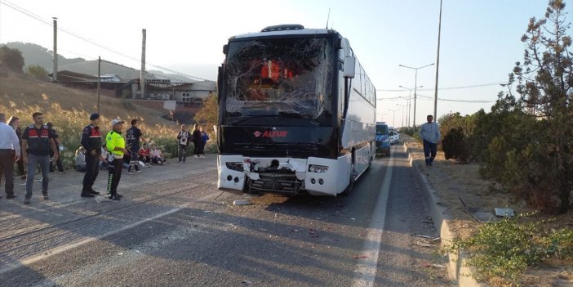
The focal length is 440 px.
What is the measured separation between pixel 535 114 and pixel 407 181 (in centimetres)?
709

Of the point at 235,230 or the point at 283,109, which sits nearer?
the point at 235,230

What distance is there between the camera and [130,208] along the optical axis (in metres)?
8.22

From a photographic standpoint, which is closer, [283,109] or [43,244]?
[43,244]

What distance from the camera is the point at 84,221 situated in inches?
280

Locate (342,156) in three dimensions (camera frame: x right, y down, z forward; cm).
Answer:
(109, 25, 855)

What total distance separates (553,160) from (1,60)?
80.8 meters

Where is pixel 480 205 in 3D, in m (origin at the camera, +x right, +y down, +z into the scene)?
(3.68, 1.18, 8.34)

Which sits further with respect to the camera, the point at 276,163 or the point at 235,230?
the point at 276,163

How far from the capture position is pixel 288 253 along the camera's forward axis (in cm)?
566

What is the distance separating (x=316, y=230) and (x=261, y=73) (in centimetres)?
323

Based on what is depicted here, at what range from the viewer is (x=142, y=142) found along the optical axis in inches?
706

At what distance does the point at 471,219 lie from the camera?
6980 mm

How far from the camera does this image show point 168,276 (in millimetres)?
4652

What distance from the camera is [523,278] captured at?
4180 mm

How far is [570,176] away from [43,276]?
7133 mm

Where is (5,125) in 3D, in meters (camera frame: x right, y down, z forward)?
(-5.73, -0.37, 8.95)

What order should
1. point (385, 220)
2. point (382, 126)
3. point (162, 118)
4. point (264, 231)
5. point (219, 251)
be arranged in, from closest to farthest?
point (219, 251) → point (264, 231) → point (385, 220) → point (382, 126) → point (162, 118)

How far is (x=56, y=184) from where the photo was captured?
1135cm

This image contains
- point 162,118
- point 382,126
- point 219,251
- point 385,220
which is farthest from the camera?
point 162,118

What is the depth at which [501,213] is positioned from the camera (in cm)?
720

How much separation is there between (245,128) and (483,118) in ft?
29.6

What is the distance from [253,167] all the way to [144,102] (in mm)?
55461
